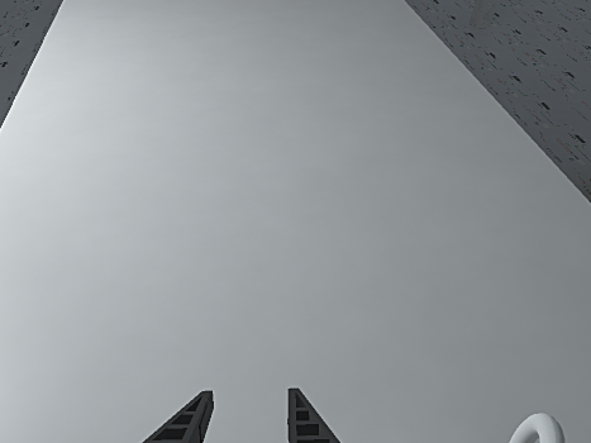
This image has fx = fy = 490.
Up or down in the image to point at point x=559, y=224?
A. up
B. down
Answer:
A.
sideways offset point x=559, y=224 vs gripper
A. 0.262 meters to the left
B. 0.262 meters to the right
Answer:
B.
Please estimate how far point x=559, y=224 lies ahead of the gripper tips along its pointing axis.
A. 1.311 meters
B. 0.276 meters
C. 0.126 meters
D. 0.601 meters
Answer:
B.
What is the fingertip distance to point x=301, y=305?
A. 0.197 meters
B. 0.121 meters
Answer:
A.
